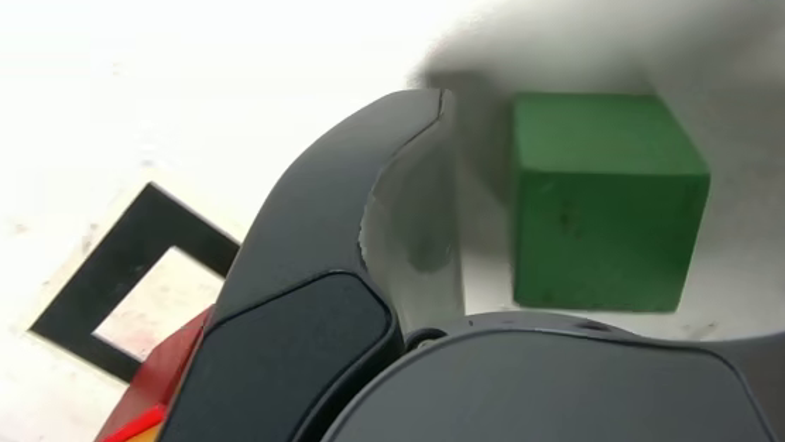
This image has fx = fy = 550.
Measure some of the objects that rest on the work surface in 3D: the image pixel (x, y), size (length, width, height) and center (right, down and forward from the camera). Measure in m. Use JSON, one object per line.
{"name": "green cube", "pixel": [610, 195], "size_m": [0.039, 0.039, 0.041], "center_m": [0.050, -0.007, 0.135]}

